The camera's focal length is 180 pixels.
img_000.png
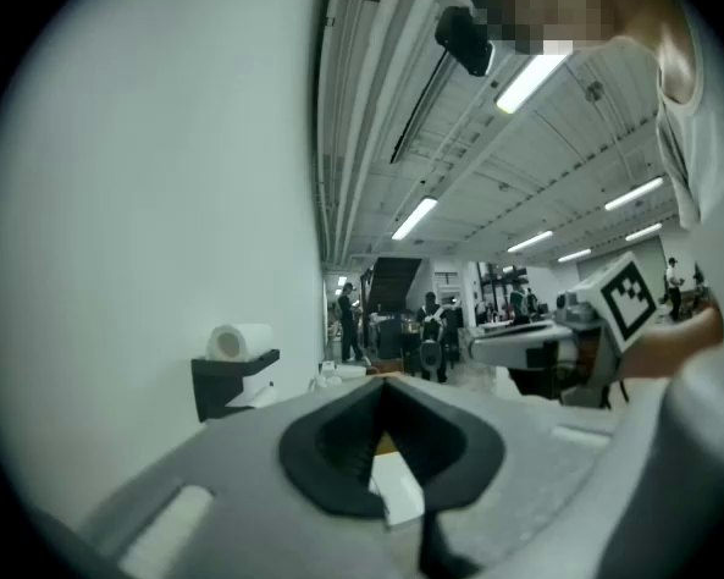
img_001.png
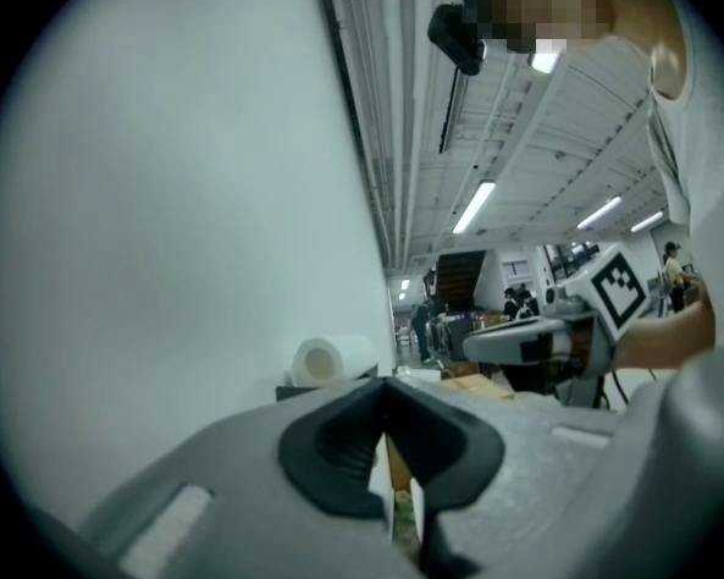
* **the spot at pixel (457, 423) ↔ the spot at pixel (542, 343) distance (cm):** 11.7
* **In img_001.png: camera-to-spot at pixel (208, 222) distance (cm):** 10.2
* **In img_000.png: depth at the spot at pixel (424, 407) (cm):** 7.1
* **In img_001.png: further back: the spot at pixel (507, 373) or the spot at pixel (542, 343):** spot at pixel (507, 373)
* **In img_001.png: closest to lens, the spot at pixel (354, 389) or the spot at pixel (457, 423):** spot at pixel (457, 423)
